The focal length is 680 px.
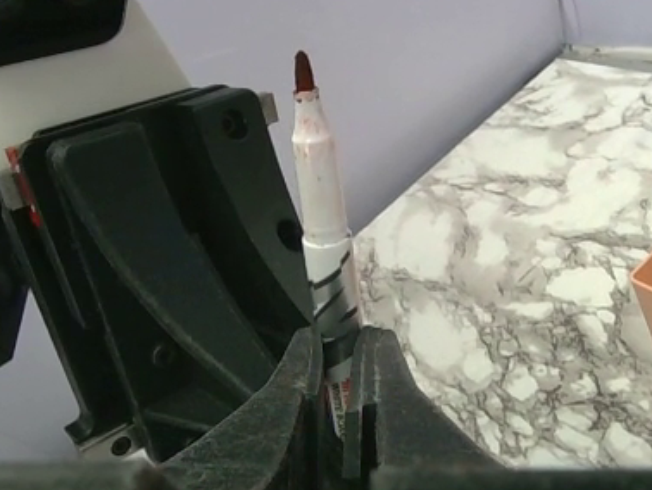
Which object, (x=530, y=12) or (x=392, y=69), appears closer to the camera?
(x=392, y=69)

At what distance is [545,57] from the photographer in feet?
2.629

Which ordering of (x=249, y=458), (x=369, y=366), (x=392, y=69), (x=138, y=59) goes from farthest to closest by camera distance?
(x=392, y=69) > (x=138, y=59) > (x=369, y=366) > (x=249, y=458)

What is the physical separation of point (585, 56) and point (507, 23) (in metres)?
0.096

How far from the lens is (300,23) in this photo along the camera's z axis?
661 millimetres

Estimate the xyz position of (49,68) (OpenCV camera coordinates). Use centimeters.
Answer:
(-6.9, -4.4, 17.5)

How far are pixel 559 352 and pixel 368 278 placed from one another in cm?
22.6

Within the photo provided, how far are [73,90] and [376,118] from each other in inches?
22.59

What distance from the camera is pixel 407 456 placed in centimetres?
7.8

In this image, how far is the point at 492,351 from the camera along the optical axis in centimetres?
51.9

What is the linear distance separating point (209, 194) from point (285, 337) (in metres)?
0.043

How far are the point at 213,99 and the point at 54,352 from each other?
0.559 m

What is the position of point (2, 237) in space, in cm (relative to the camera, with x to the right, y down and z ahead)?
(-11.9, -0.3, 26.0)

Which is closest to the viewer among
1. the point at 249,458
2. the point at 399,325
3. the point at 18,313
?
the point at 249,458

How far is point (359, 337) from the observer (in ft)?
0.441

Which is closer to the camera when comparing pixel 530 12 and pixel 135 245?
pixel 135 245

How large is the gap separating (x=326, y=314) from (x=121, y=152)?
66 mm

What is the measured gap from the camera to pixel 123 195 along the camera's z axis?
0.538ft

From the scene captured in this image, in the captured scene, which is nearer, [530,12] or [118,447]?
[118,447]

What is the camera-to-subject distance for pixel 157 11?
0.603m

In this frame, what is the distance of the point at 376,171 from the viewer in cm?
75.4

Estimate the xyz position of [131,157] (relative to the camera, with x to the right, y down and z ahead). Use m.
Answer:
(-0.046, -0.021, 0.166)

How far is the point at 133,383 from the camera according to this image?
0.600ft
